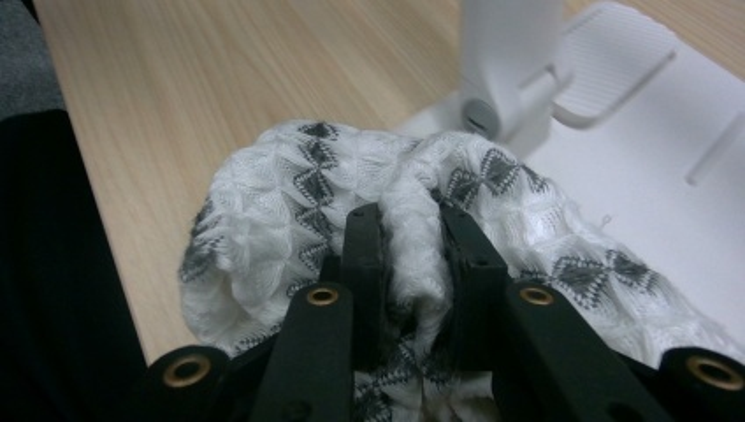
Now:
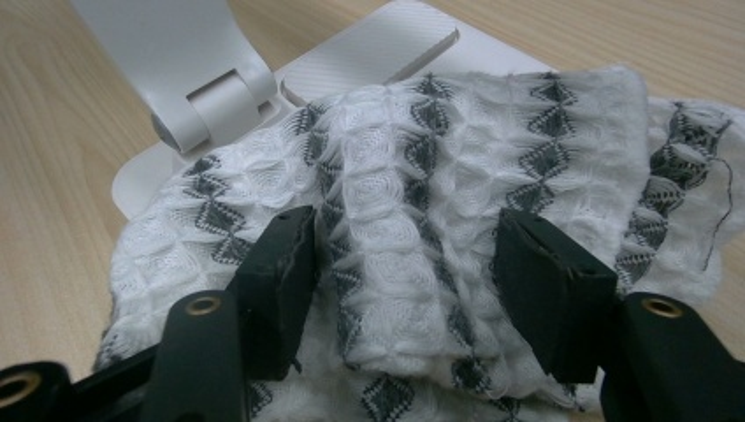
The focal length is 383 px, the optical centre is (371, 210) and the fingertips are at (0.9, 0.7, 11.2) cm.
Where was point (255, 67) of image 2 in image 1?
[566, 66]
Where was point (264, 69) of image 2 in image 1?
[570, 69]
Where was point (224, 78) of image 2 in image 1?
[542, 73]
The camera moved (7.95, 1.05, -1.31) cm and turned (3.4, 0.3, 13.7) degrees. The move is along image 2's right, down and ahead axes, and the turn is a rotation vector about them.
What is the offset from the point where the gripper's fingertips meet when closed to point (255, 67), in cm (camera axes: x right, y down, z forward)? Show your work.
Match in image 1: (566, 66)
Lens distortion: small
Corrected for the turn = (566, 66) rotated by (-3.4, -0.3, -13.7) degrees = (523, 51)
Shift in x = 523 - 255 = 268 px
Pixels from centre = 523 - 371 = 152 px
Depth = (focal length × move right - pixels from centre × move ahead) / shift = (383 × 7.95 - 152 × (-1.31)) / 268 = (3044.85 - (-199.12)) / 268 = 3243.97 / 268 = 12.1 cm
Right of the camera = (x - centre x) × depth / focal length = (255 - 371) × 12.1 / 383 = -3.7 cm
Down from the camera = (y - centre y) × depth / focal length = (67 - 210) × 12.1 / 383 = -4.5 cm
Offset = (right, down, depth) - fingertips = (-3.7, -4.5, 12.1) - (0.9, 0.7, 11.2) = (-4.6, -5.2, 0.9) cm
Would closing now pinch that exact spot? no
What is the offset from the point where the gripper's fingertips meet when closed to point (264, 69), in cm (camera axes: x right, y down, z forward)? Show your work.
Match in image 1: (570, 69)
Lens distortion: small
Corrected for the turn = (570, 69) rotated by (-3.4, -0.3, -13.7) degrees = (528, 53)
Shift in x = 528 - 264 = 264 px
Pixels from centre = 528 - 371 = 157 px
Depth = (focal length × move right - pixels from centre × move ahead) / shift = (383 × 7.95 - 157 × (-1.31)) / 264 = (3044.85 - (-205.67)) / 264 = 3250.52 / 264 = 12.3 cm
Right of the camera = (x - centre x) × depth / focal length = (264 - 371) × 12.3 / 383 = -3.4 cm
Down from the camera = (y - centre y) × depth / focal length = (69 - 210) × 12.3 / 383 = -4.5 cm
Offset = (right, down, depth) - fingertips = (-3.4, -4.5, 12.3) - (0.9, 0.7, 11.2) = (-4.3, -5.2, 1.1) cm
Would closing now pinch that exact spot? no
